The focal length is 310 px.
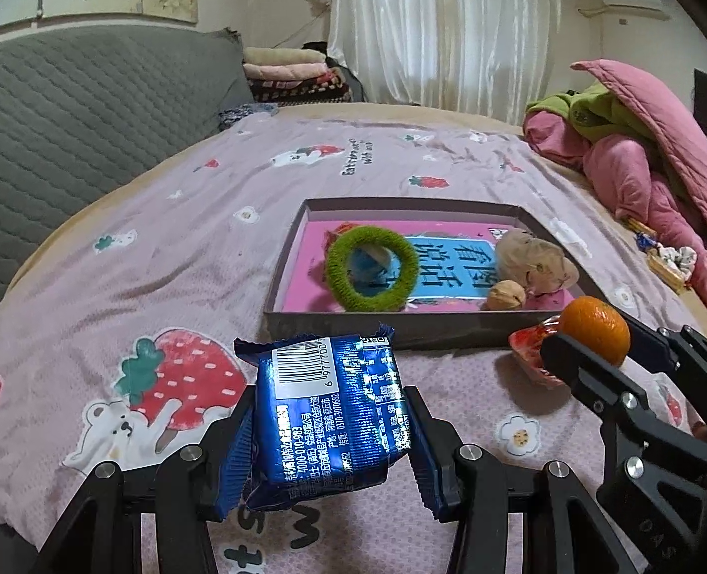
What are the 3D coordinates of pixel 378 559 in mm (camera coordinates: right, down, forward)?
(16, 139, 112)

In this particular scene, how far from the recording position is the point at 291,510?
134 millimetres

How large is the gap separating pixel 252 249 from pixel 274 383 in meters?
0.27

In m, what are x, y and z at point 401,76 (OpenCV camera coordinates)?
(0.446, -1.861, 2.237)

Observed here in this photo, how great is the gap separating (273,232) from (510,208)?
32.4 centimetres

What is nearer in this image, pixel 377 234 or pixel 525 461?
pixel 525 461

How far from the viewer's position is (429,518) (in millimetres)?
130

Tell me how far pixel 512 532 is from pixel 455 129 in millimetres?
1048

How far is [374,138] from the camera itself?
28.65 inches

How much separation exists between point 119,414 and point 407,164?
0.61m

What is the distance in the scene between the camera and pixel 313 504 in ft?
0.45

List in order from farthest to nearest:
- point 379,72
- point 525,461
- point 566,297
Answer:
point 379,72 > point 566,297 > point 525,461

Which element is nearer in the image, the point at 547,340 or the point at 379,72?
the point at 547,340

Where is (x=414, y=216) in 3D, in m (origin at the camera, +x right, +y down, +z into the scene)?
(0.081, -0.094, 0.395)

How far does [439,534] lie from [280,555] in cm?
8.6

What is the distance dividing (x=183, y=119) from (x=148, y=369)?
3.552 ft

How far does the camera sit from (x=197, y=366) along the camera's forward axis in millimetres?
200

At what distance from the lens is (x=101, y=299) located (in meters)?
0.26

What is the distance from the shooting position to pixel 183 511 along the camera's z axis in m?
0.05

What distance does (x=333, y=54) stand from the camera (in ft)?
6.78

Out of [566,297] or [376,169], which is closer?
[566,297]

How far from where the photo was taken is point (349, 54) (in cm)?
208.7

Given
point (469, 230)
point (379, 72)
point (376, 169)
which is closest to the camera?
point (469, 230)
